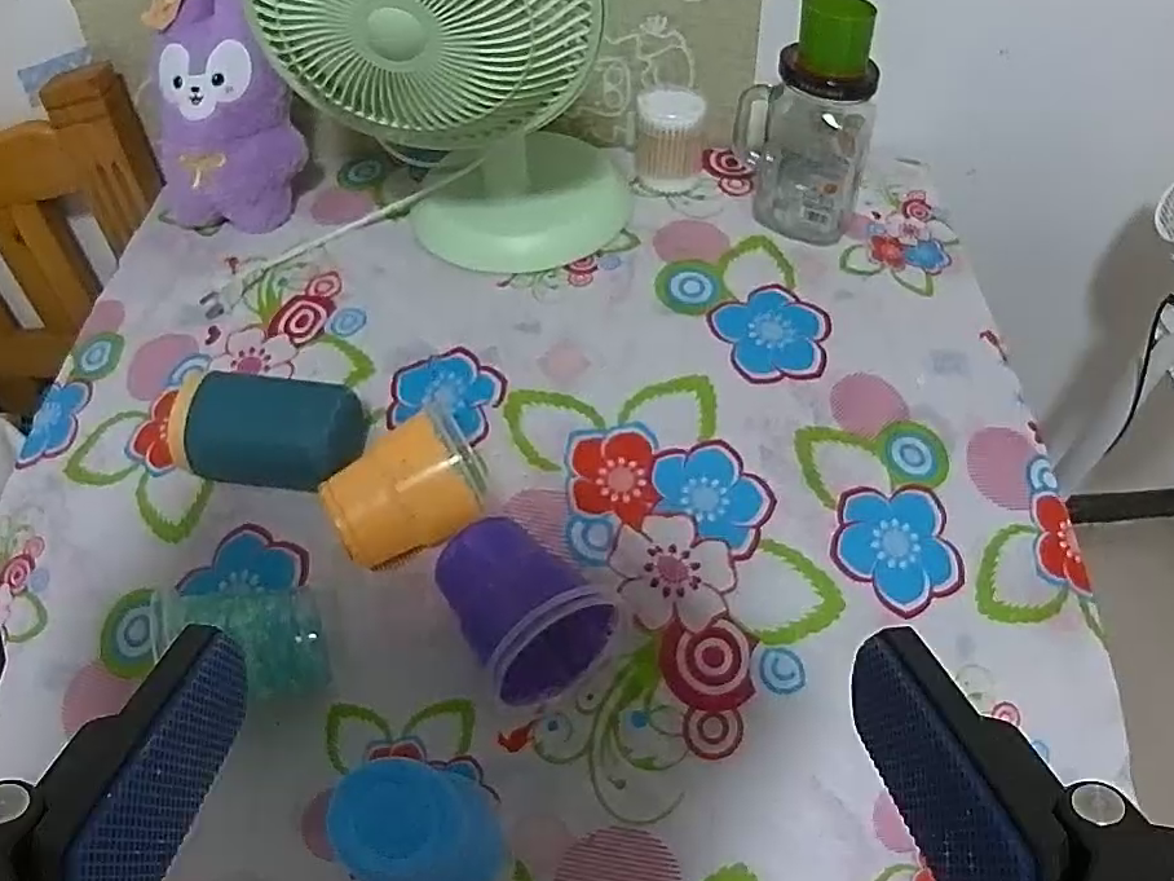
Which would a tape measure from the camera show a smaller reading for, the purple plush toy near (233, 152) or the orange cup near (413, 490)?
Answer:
the orange cup
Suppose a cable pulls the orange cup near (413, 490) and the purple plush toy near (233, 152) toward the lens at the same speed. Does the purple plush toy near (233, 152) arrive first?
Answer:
no
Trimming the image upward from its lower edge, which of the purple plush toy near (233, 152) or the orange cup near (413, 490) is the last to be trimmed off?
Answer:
the purple plush toy
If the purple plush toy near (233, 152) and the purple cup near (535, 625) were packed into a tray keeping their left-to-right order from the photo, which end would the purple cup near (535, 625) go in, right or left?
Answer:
right
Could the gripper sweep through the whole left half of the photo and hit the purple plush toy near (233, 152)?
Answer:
yes
